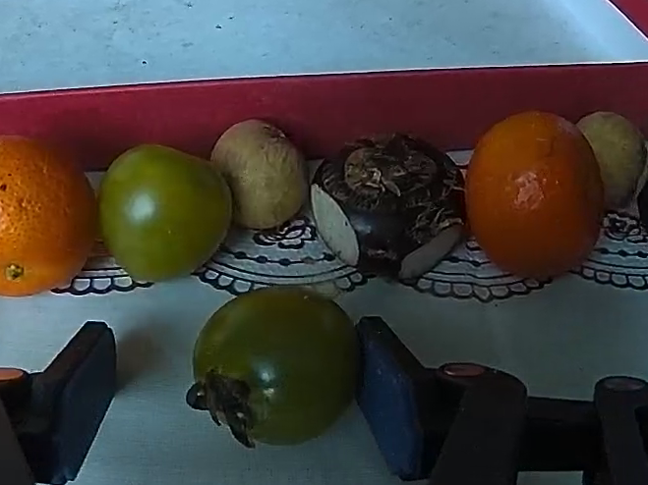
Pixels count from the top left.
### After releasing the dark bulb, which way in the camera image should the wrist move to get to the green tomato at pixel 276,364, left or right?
Left

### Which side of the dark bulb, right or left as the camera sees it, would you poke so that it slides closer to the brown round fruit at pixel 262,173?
Right

